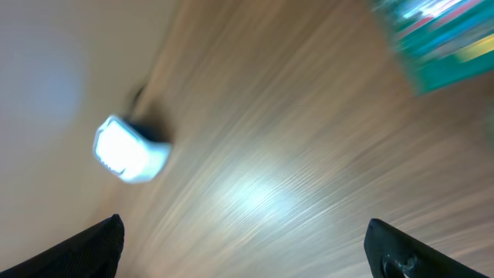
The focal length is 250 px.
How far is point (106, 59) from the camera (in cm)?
45.3
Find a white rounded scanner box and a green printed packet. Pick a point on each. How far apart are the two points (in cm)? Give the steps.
White rounded scanner box: at (130, 150), depth ≈ 48.4 cm
Green printed packet: at (443, 42), depth ≈ 21.0 cm
Offset across the image ≈ 40.4 cm
Depth offset = 48.4 - 21.0 = 27.4 cm
Straight-line distance = √(offset across the image² + depth offset²) = √(40.4² + 27.4²) = 48.8 cm
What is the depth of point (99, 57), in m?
0.44
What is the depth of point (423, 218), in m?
0.24
